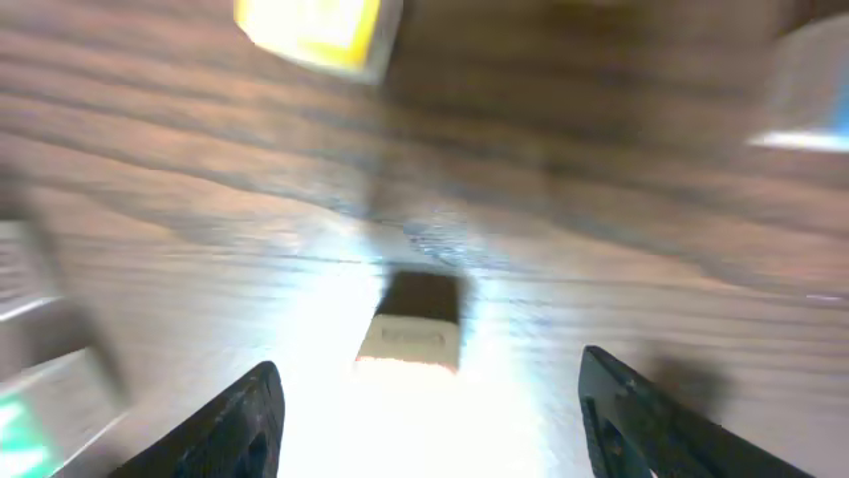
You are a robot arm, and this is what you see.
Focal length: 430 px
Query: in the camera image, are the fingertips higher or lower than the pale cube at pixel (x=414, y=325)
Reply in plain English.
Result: In the camera image, the fingertips appear lower than the pale cube at pixel (x=414, y=325).
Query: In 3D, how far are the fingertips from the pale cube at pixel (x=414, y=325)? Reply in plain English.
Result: I estimate 4.6 cm.
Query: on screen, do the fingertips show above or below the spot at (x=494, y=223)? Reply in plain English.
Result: In the picture, the fingertips are below the spot at (x=494, y=223).
